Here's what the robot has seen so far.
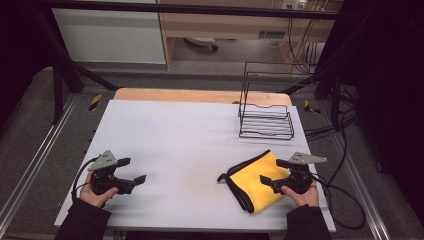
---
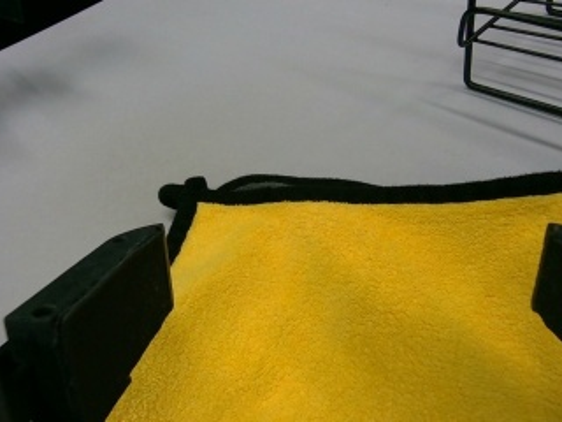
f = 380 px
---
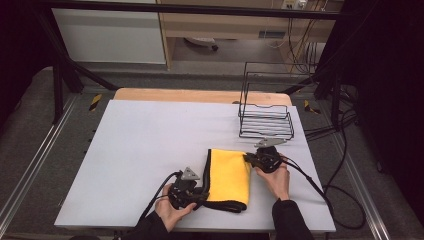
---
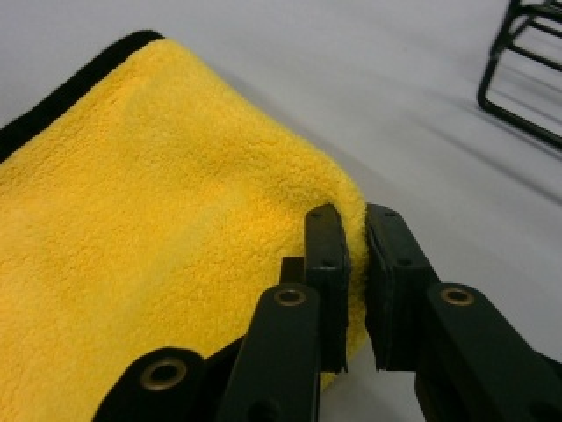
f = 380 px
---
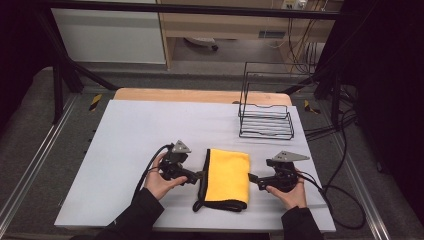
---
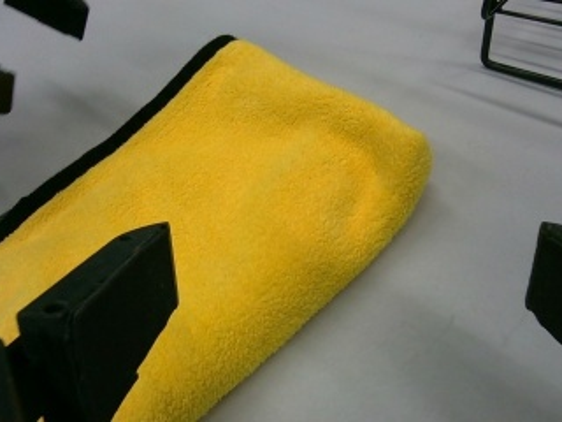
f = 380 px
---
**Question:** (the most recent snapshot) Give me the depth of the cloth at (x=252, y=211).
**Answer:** 16.6 cm

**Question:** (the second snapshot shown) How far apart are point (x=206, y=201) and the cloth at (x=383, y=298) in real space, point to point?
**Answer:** 10.8 cm

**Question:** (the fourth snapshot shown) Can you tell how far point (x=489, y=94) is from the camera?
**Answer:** 17.2 cm

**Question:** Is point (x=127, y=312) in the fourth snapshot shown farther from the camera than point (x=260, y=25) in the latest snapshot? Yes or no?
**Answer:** no

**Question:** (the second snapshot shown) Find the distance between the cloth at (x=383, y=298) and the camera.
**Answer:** 15.1 cm

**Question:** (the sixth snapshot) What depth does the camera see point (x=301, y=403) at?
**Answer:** 13.3 cm

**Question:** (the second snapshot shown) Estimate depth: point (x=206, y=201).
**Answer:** 21.0 cm

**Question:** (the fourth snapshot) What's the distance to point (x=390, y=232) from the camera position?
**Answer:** 8.8 cm

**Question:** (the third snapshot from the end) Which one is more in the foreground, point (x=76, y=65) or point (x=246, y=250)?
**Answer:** point (x=246, y=250)

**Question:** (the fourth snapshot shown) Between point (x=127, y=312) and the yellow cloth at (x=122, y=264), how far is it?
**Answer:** 2.1 cm

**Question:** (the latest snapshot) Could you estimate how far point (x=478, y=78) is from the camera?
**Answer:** 20.4 cm

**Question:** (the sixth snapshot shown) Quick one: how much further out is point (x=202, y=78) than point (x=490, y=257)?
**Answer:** 7.2 cm

